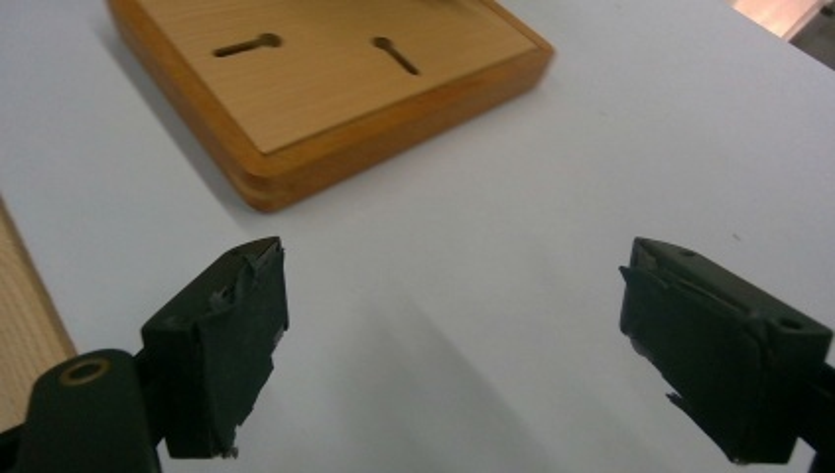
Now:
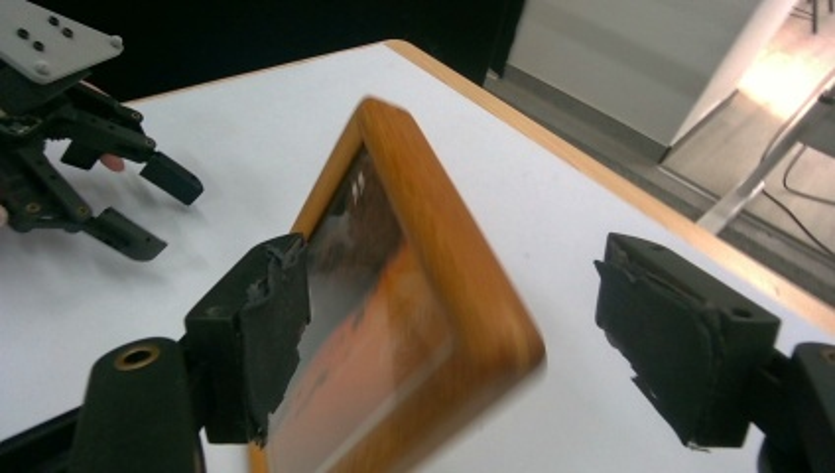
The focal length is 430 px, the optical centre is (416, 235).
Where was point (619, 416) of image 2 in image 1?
[725, 127]
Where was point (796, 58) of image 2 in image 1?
out of view
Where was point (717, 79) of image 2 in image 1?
out of view
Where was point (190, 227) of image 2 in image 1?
out of view
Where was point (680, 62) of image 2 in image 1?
out of view
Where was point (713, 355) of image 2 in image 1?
on the gripper
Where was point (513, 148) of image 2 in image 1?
out of view
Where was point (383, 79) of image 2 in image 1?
out of view
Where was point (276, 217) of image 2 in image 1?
out of view
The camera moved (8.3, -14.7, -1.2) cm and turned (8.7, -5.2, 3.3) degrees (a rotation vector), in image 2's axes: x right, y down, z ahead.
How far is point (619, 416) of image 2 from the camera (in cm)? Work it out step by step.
In image 1: (725, 127)
Lens distortion: small
With the camera's turn undone = (725, 127) rotated by (-8.7, 5.2, -3.3) degrees = (772, 170)
Disparity in y = 170 - 416 = -246 px
Pixels from centre = 170 - 235 = -65 px
Depth = (focal length * move down - pixels from centre * move ahead) / disparity = (430 * (-14.7) - (-65) * (-1.2)) / (-246) = (-6321 - 78) / (-246) = -6399 / (-246) = 26.0 cm
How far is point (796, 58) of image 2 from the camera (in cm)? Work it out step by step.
In image 1: out of view, so can't triangulate
Depth ≈ 265.2 cm
